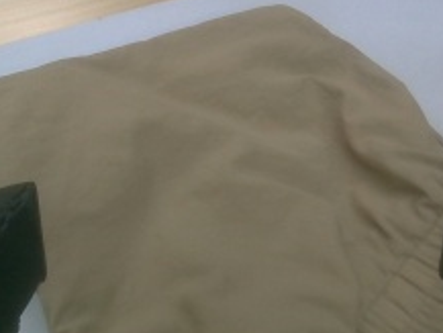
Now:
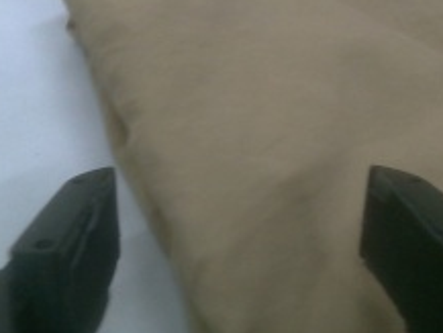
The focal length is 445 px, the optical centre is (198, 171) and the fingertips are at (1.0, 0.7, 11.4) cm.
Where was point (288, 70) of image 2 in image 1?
[104, 145]
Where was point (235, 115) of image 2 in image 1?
[66, 179]
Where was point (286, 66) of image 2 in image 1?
[103, 142]
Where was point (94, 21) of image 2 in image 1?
out of view
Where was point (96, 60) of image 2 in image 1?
out of view
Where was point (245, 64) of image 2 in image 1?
[75, 146]
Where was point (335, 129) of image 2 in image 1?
[134, 176]
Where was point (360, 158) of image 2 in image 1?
[151, 191]
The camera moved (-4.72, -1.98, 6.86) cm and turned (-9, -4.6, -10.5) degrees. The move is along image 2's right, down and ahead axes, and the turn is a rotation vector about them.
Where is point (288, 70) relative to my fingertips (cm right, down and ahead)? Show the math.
In image 1: (104, 145)
Lens distortion: small
With the camera's turn undone = (104, 145) rotated by (9, 4.6, 10.5) degrees = (152, 61)
Disparity in x = 152 − 288 = -136 px
Pixels from centre = 152 − 198 = -46 px
Depth = (focal length × move right − pixels from centre × move ahead) / disparity = (445 × (-4.72) − (-46) × 6.86) / (-136) = (-2100.4 − (-315.56)) / (-136) = -1784.84 / (-136) = 13.1 cm
Right of the camera = (x − centre x) × depth / focal length = (288 − 198) × 13.1 / 445 = 2.6 cm
Down from the camera = (y − centre y) × depth / focal length = (70 − 171) × 13.1 / 445 = -3.0 cm
Offset = (right, down, depth) − fingertips = (2.6, -3.0, 13.1) − (1.0, 0.7, 11.4) = (1.6, -3.7, 1.7) cm
Would the fingertips close on that exact spot? no
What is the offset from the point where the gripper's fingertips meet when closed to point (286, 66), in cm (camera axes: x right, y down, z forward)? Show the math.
In image 1: (103, 142)
Lens distortion: small
With the camera's turn undone = (103, 142) rotated by (9, 4.6, 10.5) degrees = (151, 58)
Disparity in x = 151 − 286 = -135 px
Pixels from centre = 151 − 198 = -47 px
Depth = (focal length × move right − pixels from centre × move ahead) / disparity = (445 × (-4.72) − (-47) × 6.86) / (-135) = (-2100.4 − (-322.42)) / (-135) = -1777.98 / (-135) = 13.2 cm
Right of the camera = (x − centre x) × depth / focal length = (286 − 198) × 13.2 / 445 = 2.6 cm
Down from the camera = (y − centre y) × depth / focal length = (66 − 171) × 13.2 / 445 = -3.1 cm
Offset = (right, down, depth) − fingertips = (2.6, -3.1, 13.2) − (1.0, 0.7, 11.4) = (1.6, -3.8, 1.8) cm
Would the fingertips close on that exact spot? no
